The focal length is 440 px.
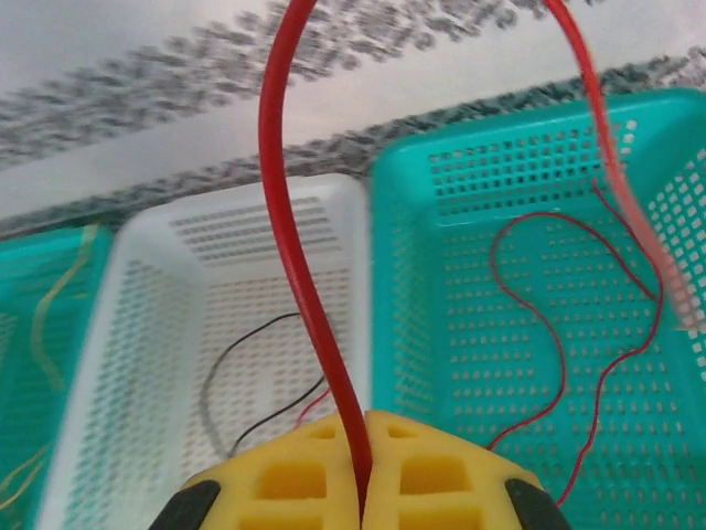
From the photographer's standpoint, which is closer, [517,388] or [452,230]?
[517,388]

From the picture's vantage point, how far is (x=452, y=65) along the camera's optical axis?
0.349 meters

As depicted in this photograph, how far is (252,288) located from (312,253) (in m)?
0.082

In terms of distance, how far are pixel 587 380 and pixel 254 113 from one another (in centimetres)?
36.5

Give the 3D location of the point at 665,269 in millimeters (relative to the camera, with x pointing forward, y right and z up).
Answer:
(361, 262, 0)

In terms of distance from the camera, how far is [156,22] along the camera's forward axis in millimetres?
311

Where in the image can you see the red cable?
[289,221]

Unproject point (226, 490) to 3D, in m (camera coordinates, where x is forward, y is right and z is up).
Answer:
(0.061, -0.018, -0.031)

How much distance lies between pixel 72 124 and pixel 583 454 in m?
0.518

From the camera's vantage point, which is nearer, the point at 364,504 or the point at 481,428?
the point at 364,504

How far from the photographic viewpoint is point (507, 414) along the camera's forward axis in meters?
0.359

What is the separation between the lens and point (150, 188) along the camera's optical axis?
47.8 centimetres

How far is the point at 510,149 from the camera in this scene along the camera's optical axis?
0.373 m

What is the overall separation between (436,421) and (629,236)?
24.0cm

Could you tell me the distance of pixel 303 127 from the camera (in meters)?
0.405

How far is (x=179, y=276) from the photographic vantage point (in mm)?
482

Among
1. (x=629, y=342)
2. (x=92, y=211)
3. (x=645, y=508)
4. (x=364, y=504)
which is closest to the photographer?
(x=364, y=504)

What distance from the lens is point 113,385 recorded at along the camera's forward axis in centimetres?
39.7
